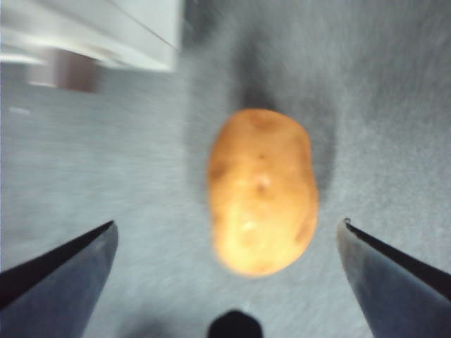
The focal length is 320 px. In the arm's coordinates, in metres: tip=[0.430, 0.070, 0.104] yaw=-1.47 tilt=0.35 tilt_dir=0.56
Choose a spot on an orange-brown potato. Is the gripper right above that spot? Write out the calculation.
Orange-brown potato: at (262, 191)
Going straight down, the gripper lands at: (237, 218)
Gap right in the image ≈ 0.012 m
Gap up in the image ≈ 0.014 m
Image right, in the arm's axes = (cos(yaw), sin(yaw)) = (cos(-1.47), sin(-1.47)) = (0.101, -0.995)
Image up, in the arm's axes = (-sin(yaw), cos(yaw)) = (0.995, 0.101)
Move = gap right × image right + gap up × image up = 0.012 × (0.101, -0.995) + 0.014 × (0.995, 0.101) = (0.015, -0.011) m
New position = tip + move = (0.430, 0.070) + (0.015, -0.011) = (0.445, 0.059) m
Length of the move = √(0.015² + (-0.011)²) = 0.019 m
Lined up (within 0.02 m)? 0.019 < 0.02, so yes
